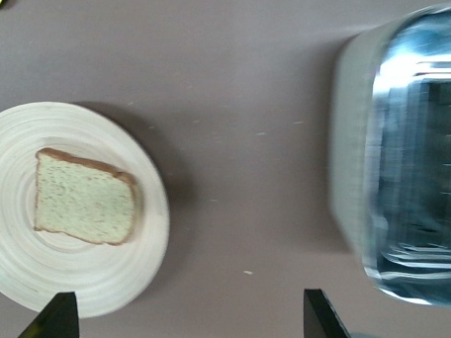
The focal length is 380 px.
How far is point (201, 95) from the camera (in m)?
0.49
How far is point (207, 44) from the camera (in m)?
0.48
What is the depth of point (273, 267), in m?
0.53
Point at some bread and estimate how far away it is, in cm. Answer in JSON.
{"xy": [85, 198], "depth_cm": 50.0}
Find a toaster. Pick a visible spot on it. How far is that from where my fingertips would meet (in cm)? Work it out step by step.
Where the fingertips would meet: at (190, 296), depth ≈ 16.4 cm
Toaster: at (429, 126), depth ≈ 31.1 cm
Forward = object depth - fingertip depth = 31.1 - 16.4 = 14.7 cm
Right of the fingertips ≈ 18.5 cm
Down from the fingertips ≈ -8.6 cm
Total distance = √(forward² + right² + down²) = √(14.7² + 18.5² + (-8.6)²) = 25.1 cm
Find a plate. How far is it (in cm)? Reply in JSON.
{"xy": [28, 264], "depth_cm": 55.1}
